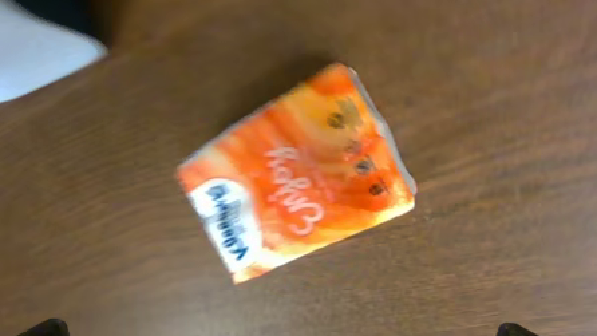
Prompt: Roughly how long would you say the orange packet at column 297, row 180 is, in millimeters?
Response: 76 mm

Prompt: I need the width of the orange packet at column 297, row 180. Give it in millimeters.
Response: 53 mm

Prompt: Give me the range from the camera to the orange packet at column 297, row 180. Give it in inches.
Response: 5.9 in

